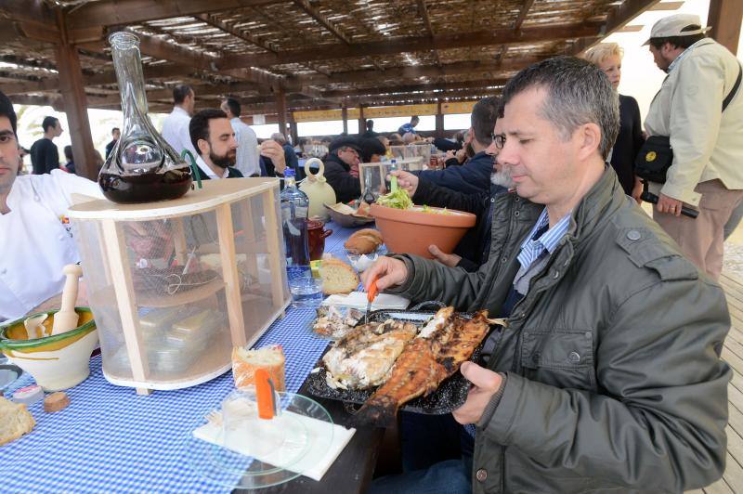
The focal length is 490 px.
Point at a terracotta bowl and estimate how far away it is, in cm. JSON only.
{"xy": [421, 228], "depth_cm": 145.3}
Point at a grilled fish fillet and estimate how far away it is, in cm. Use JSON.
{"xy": [425, 364], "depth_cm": 85.2}
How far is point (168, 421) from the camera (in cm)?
84.8
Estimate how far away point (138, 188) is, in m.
0.894
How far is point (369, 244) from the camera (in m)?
1.687
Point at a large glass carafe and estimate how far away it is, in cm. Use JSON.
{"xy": [139, 139], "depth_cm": 92.5}
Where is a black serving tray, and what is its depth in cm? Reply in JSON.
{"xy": [420, 404], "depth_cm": 81.0}
